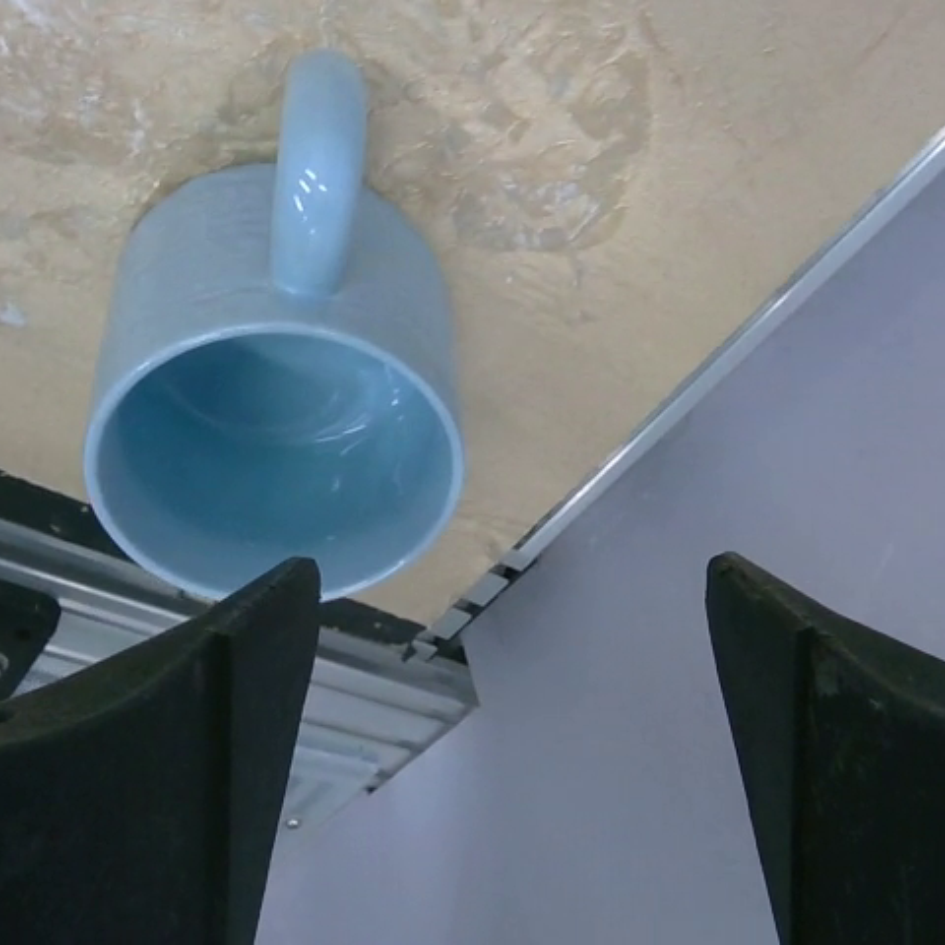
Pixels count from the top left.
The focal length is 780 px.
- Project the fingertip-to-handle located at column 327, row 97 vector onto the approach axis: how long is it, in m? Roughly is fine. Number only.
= 0.08
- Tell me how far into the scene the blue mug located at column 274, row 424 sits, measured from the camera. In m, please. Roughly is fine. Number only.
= 0.26
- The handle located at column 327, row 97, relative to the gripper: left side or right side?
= left
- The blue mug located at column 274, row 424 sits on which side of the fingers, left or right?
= left
